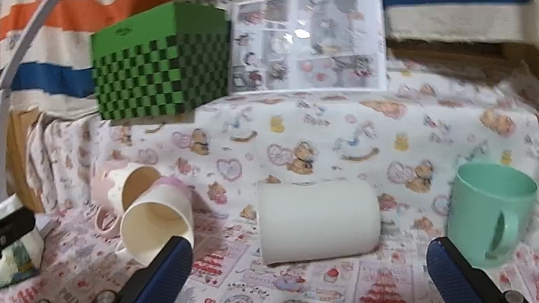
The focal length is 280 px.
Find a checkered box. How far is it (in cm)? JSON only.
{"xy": [148, 70], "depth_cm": 27.8}
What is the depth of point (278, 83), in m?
0.375
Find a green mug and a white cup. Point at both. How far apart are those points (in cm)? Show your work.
Green mug: pixel (492, 197), depth ≈ 19.4 cm
White cup: pixel (326, 219), depth ≈ 23.6 cm
Gap across the image ≈ 14.0 cm
Depth gap = 23.6 − 19.4 = 4.2 cm
Distance = √(gap across the image² + depth gap²) = √(14.0² + 4.2²) = 14.6 cm
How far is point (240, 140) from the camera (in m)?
0.312
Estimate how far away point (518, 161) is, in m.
0.255
